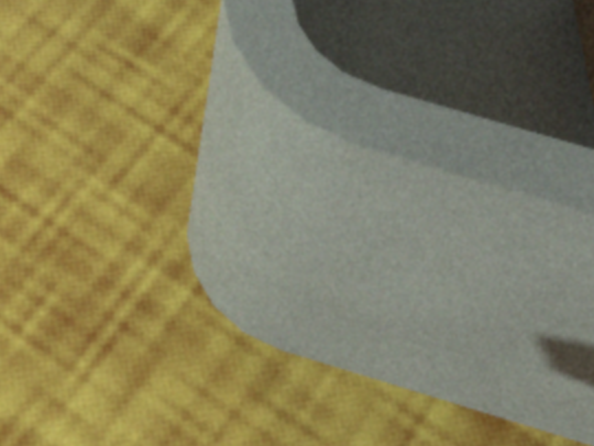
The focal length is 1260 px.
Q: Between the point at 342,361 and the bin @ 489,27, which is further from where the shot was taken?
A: the bin @ 489,27
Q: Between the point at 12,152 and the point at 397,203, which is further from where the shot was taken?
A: the point at 12,152
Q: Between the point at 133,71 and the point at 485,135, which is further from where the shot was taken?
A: the point at 133,71
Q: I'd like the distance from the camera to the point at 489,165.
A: 14.0cm
